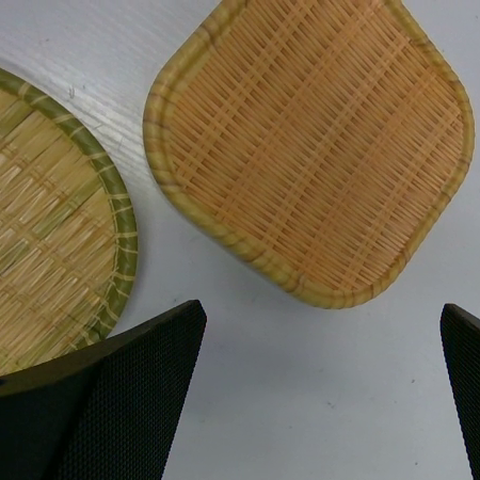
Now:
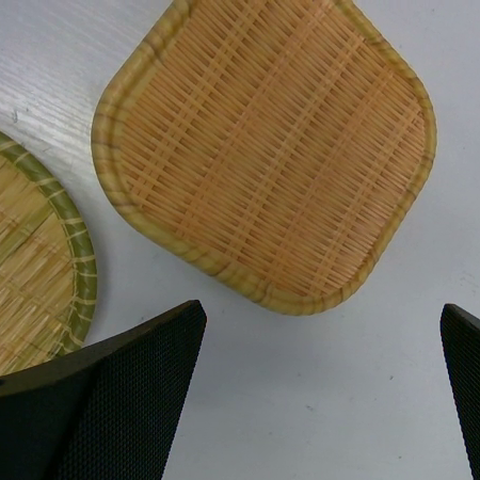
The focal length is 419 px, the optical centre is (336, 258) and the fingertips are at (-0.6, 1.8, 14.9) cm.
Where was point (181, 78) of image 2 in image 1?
[232, 66]
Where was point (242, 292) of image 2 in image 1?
[276, 280]
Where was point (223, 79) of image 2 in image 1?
[271, 69]
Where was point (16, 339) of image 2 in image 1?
[55, 310]
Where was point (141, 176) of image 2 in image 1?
[187, 158]
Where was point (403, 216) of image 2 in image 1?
[437, 217]
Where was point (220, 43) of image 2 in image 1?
[271, 34]
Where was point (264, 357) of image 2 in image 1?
[290, 349]
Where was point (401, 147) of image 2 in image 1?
[438, 149]
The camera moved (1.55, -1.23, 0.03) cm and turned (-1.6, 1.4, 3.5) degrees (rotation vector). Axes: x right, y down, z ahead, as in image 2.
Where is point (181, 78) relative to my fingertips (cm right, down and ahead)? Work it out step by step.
Same point in image 1: (232, 66)
Lens distortion: small
Without the rotation = (232, 66) rotated by (1.6, -1.4, -3.5) degrees = (207, 57)
Shift in x = 207 - 181 = 26 px
Pixels from centre = 207 - 336 = -129 px
Depth = (focal length * move right - pixels from centre * move ahead) / shift = (419 * 1.55 - (-129) * 0.03) / 26 = (649.45 - (-3.87)) / 26 = 653.32 / 26 = 25.1 cm
Right of the camera ~ -9.4 cm
Down from the camera ~ -10.9 cm
Offset = (right, down, depth) - fingertips = (-9.4, -10.9, 25.1) - (-0.6, 1.8, 14.9) = (-8.8, -12.7, 10.2) cm
Would the fingertips close on that exact spot? no
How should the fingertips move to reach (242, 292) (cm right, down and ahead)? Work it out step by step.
Same point in image 1: (276, 280)
Lens distortion: small
Without the rotation = (276, 280) rotated by (1.6, -1.4, -3.5) degrees = (267, 272)
Shift in x = 267 - 242 = 25 px
Pixels from centre = 267 - 336 = -69 px
Depth = (focal length * move right - pixels from centre * move ahead) / shift = (419 * 1.55 - (-69) * 0.03) / 25 = (649.45 - (-2.07)) / 25 = 651.52 / 25 = 26.1 cm
Right of the camera = (x - centre x) * depth / focal length = (242 - 336) * 26.1 / 419 = -5.9 cm
Down from the camera = (y - centre y) * depth / focal length = (292 - 258) * 26.1 / 419 = 2.1 cm
Offset = (right, down, depth) - fingertips = (-5.9, 2.1, 26.1) - (-0.6, 1.8, 14.9) = (-5.3, 0.3, 11.2) cm
Would the fingertips close on that exact spot? no
